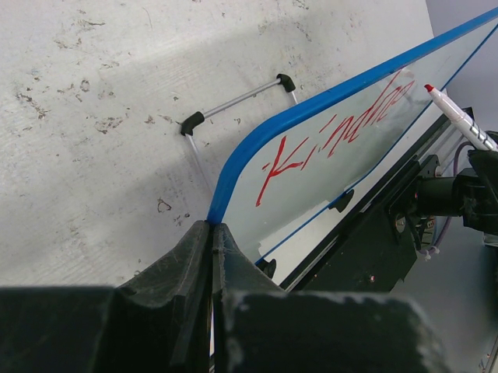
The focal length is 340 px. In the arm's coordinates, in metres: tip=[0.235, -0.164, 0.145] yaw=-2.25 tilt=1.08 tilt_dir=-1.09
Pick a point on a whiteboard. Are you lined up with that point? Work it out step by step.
Whiteboard: at (309, 153)
Spot straight below the gripper: (110, 219)
Offset right in the picture ≈ 0.047 m
Offset up in the picture ≈ 0.037 m
Picture right, in the arm's axes = (cos(yaw), sin(yaw)) = (cos(-2.25), sin(-2.25)) = (-0.628, -0.778)
Picture up, in the arm's axes = (-sin(yaw), cos(yaw)) = (0.778, -0.628)
Move = offset right * picture right + offset up * picture up = 0.047 * (-0.628, -0.778) + 0.037 * (0.778, -0.628) = (-0.001, -0.060) m
Goal = tip + move = (0.235, -0.164) + (-0.001, -0.060) = (0.234, -0.224) m
Length of the move = sqrt((-0.001)^2 + (-0.060)^2) = 0.060 m
Lined up (within 0.02 m)? 0.060 >= 0.02, so no
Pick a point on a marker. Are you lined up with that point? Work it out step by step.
Marker: at (462, 122)
Spot straight below the gripper: (110, 219)
Offset right in the picture ≈ 0.177 m
Offset up in the picture ≈ 0.069 m
Picture right, in the arm's axes = (cos(yaw), sin(yaw)) = (cos(-2.25), sin(-2.25)) = (-0.628, -0.778)
Picture up, in the arm's axes = (-sin(yaw), cos(yaw)) = (0.778, -0.628)
Move = offset right * picture right + offset up * picture up = 0.177 * (-0.628, -0.778) + 0.069 * (0.778, -0.628) = (-0.057, -0.181) m
Goal = tip + move = (0.235, -0.164) + (-0.057, -0.181) = (0.178, -0.345) m
Length of the move = sqrt((-0.057)^2 + (-0.181)^2) = 0.190 m
Lined up (within 0.02 m)? 0.190 >= 0.02, so no
